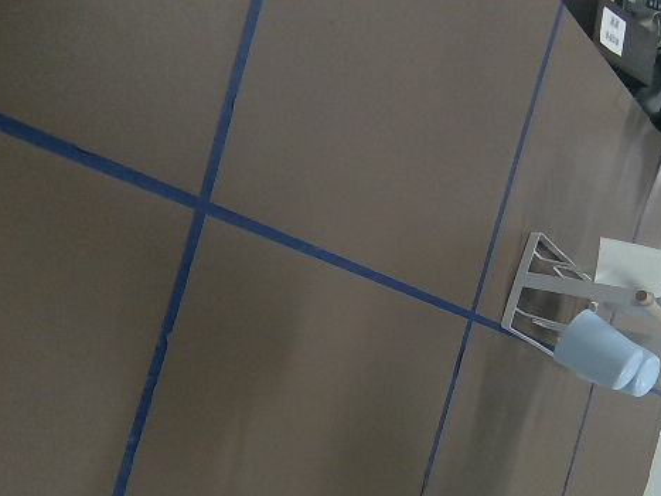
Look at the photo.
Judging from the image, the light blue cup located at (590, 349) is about 0.101 meters long.
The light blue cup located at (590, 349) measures 0.069 meters across.
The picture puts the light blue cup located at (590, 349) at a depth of 0.780 meters.
